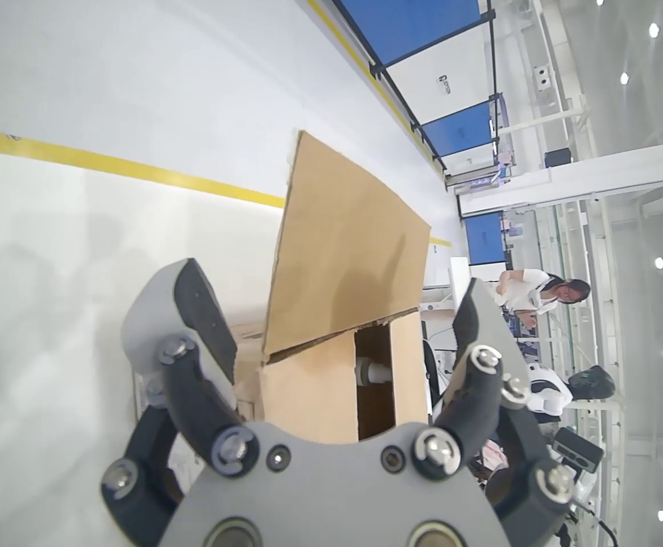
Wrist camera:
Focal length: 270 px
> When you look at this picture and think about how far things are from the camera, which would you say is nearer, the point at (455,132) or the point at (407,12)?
The point at (407,12)
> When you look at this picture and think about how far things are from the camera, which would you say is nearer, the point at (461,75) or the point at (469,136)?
The point at (461,75)
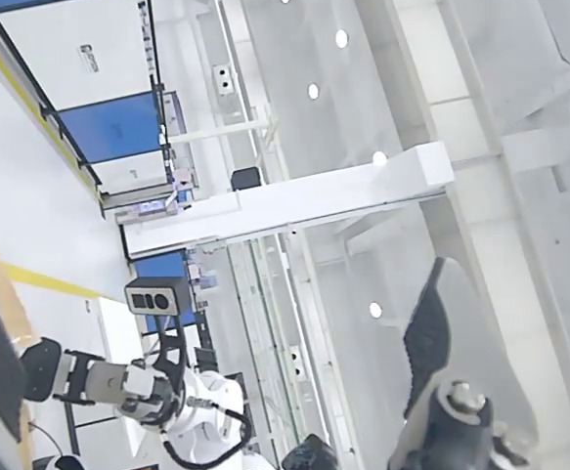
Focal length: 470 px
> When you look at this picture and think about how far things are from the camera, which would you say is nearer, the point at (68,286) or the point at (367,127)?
The point at (68,286)
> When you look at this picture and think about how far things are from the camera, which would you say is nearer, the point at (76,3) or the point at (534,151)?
The point at (76,3)
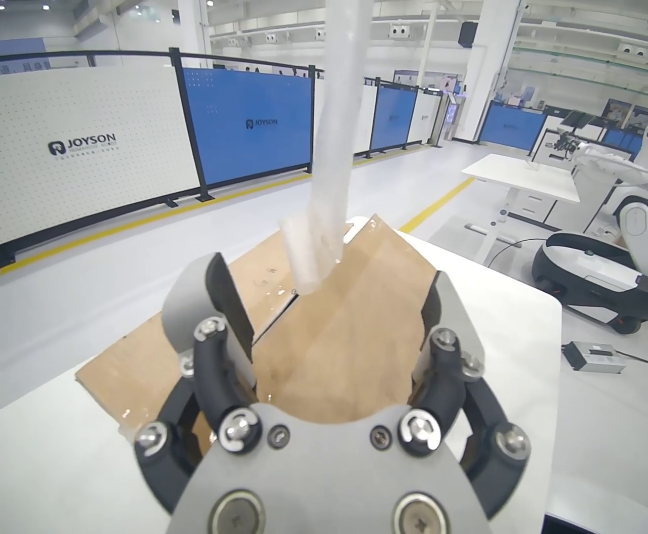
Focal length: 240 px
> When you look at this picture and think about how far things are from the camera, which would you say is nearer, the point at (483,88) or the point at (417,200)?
The point at (417,200)
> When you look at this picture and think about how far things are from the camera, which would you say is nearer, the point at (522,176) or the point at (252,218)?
The point at (522,176)
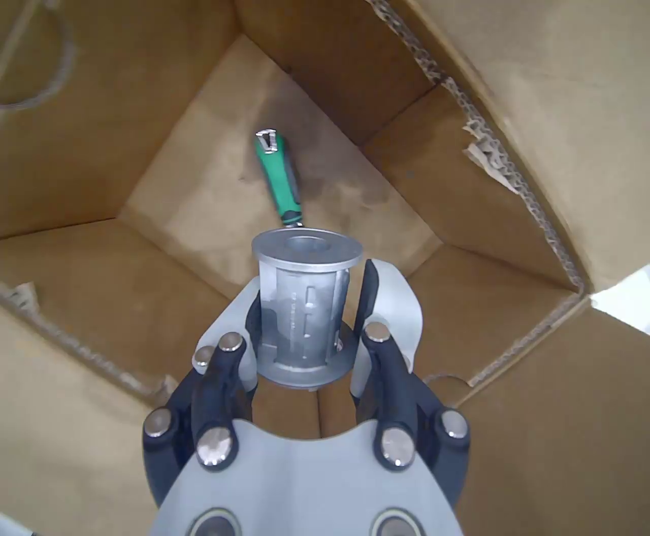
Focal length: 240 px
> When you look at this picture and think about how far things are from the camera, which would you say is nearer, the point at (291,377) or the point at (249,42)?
The point at (291,377)
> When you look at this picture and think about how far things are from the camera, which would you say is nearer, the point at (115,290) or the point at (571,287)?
The point at (571,287)
